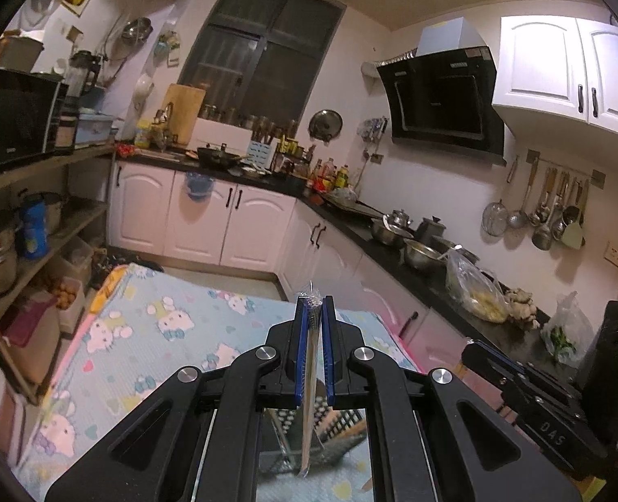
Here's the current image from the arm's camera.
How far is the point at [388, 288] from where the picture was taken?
~32.4 in
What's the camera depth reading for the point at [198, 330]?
~18.6 in
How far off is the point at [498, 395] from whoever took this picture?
~15.6 in
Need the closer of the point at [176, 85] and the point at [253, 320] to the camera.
the point at [253, 320]
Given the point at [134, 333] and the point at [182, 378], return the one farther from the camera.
the point at [134, 333]
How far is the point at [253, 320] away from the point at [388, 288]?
~18.8 in
